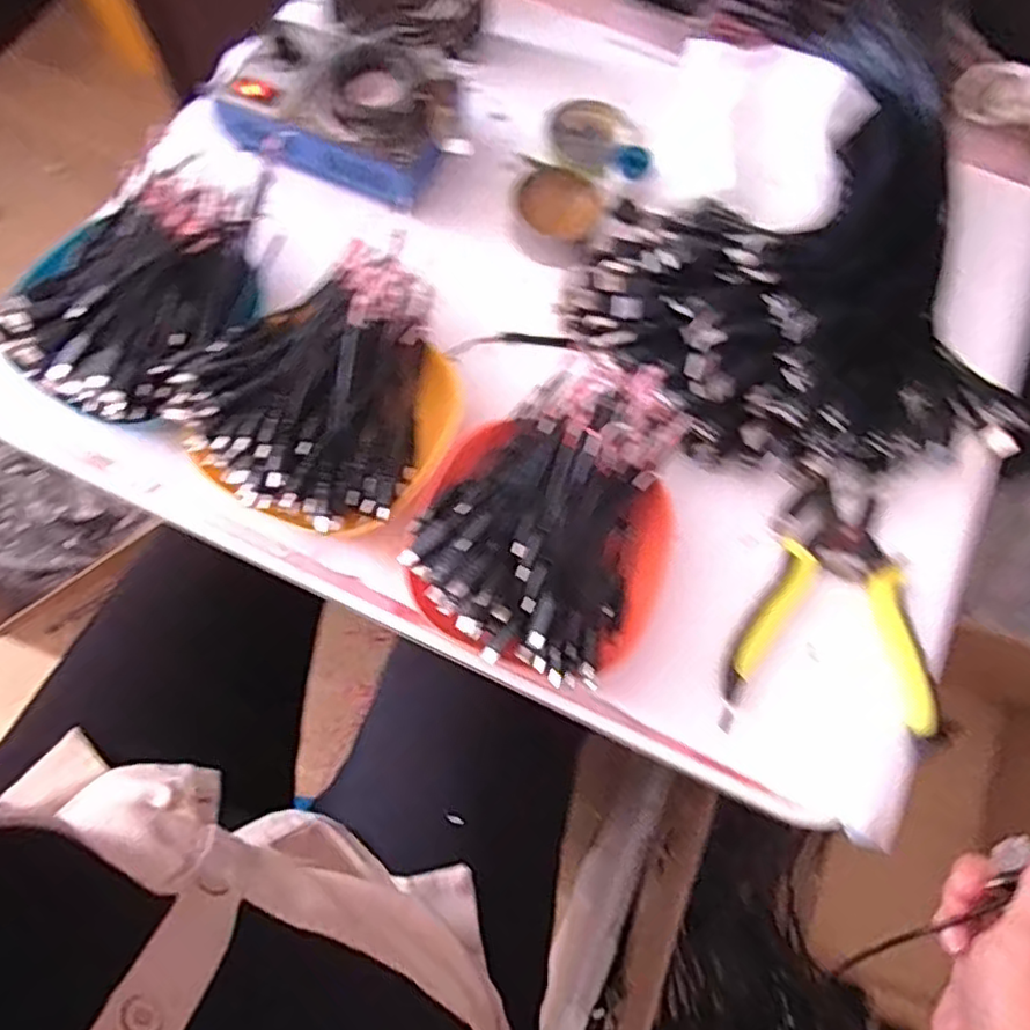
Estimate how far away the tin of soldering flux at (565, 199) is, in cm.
51.7
